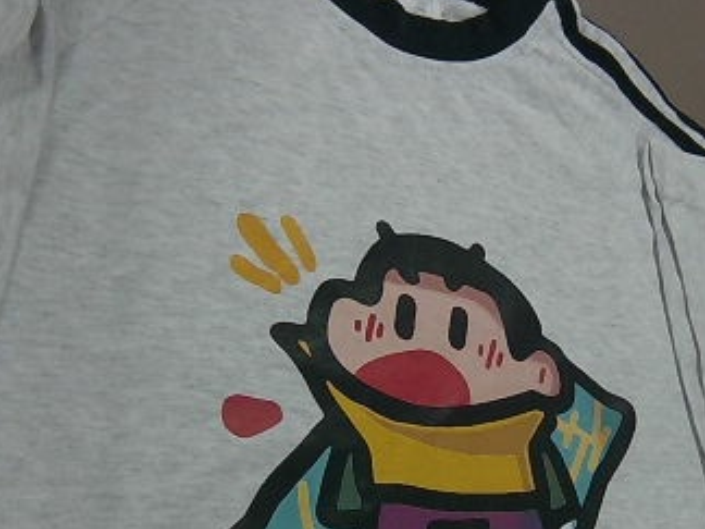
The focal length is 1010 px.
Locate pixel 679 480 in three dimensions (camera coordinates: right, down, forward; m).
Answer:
(0.161, 0.106, 0.479)

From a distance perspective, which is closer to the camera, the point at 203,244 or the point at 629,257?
the point at 203,244

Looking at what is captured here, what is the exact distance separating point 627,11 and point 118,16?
0.33 m

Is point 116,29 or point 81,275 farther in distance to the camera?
point 116,29

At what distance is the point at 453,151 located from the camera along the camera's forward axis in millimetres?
473

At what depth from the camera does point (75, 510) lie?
0.32m

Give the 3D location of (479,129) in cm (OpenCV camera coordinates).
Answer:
(6.1, -6.4, 48.8)

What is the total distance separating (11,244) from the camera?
0.34 m

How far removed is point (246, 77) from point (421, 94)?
0.09 meters

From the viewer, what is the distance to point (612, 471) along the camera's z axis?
17.94 inches

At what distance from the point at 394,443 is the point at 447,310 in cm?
6.9

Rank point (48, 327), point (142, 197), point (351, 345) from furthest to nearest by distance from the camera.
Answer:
point (351, 345)
point (142, 197)
point (48, 327)

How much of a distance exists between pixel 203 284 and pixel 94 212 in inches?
1.72

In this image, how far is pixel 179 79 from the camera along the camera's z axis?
40.1cm

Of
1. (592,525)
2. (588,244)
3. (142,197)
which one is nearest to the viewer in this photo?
(142,197)

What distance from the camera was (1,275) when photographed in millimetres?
335

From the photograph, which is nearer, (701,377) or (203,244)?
(203,244)

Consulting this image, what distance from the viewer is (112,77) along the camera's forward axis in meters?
0.39

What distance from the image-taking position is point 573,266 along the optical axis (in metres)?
0.49

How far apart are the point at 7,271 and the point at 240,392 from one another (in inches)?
3.39

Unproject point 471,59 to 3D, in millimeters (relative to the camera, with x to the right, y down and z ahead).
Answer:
(58, -99, 502)

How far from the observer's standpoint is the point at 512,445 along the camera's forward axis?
0.43 m

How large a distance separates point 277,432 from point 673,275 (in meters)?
0.26
